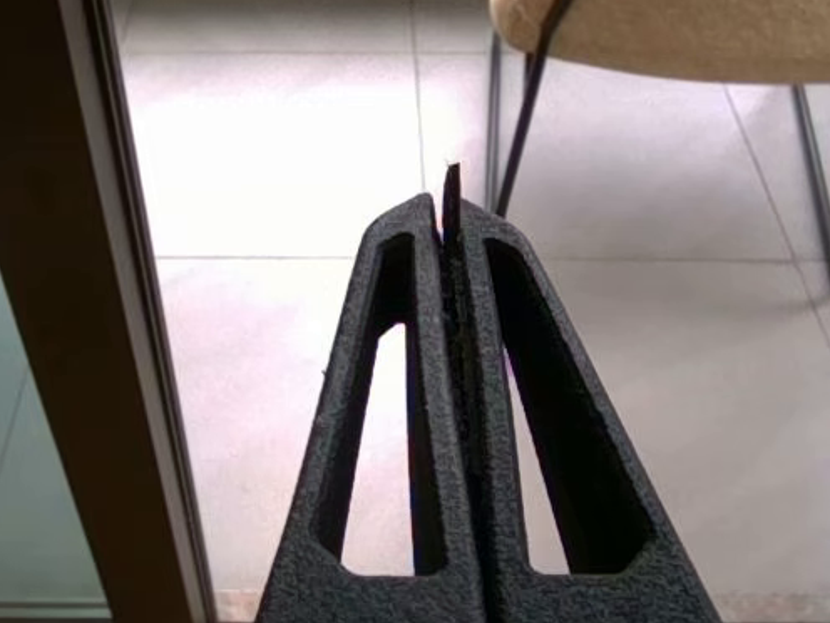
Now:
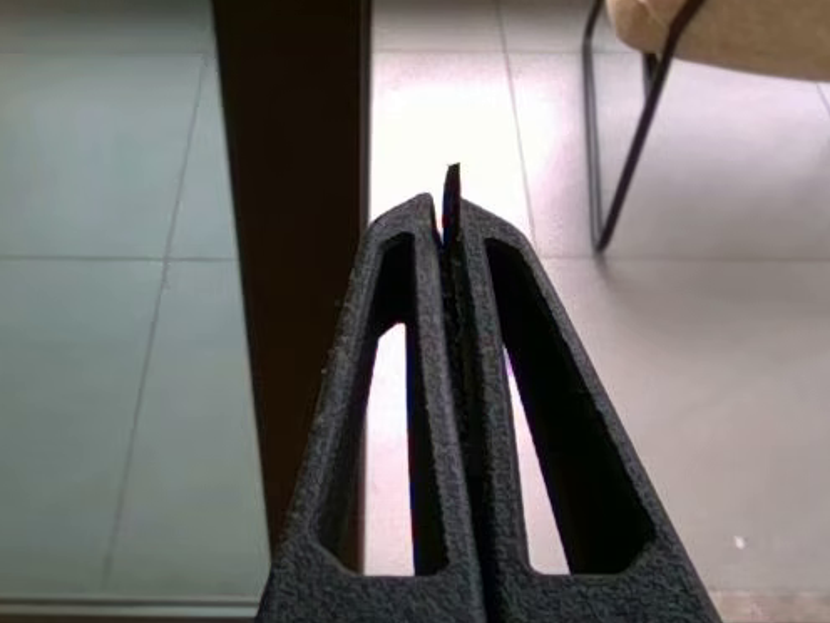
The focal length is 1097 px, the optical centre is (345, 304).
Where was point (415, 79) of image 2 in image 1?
[324, 81]
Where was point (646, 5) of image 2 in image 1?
[519, 6]
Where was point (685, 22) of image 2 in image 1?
[555, 22]
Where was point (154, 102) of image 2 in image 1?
out of view
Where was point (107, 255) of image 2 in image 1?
out of view
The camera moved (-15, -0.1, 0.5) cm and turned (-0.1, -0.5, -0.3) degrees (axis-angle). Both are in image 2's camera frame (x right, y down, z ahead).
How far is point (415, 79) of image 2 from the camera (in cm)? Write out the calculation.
Same point in image 1: (324, 81)
Lens distortion: small
Without the rotation = (324, 81) rotated by (0.1, 0.5, 0.3) degrees = (335, 79)
Shift in x = 335 - 415 = -80 px
Pixels from centre = 335 - 345 = -10 px
Depth = (focal length * move right - pixels from centre * move ahead) / shift = (1097 * (-15) - (-10) * 0.5) / (-80) = (-16455 - (-5)) / (-80) = -16450 / (-80) = 205.6 cm
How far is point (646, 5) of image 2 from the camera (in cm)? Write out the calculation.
Same point in image 1: (519, 6)
Lens distortion: small
Without the rotation = (519, 6) rotated by (0.1, 0.5, 0.3) degrees = (530, 4)
Shift in x = 530 - 646 = -116 px
Pixels from centre = 530 - 345 = 185 px
Depth = (focal length * move right - pixels from centre * move ahead) / shift = (1097 * (-15) - 185 * 0.5) / (-116) = (-16455 - 92.5) / (-116) = -16547.5 / (-116) = 142.7 cm
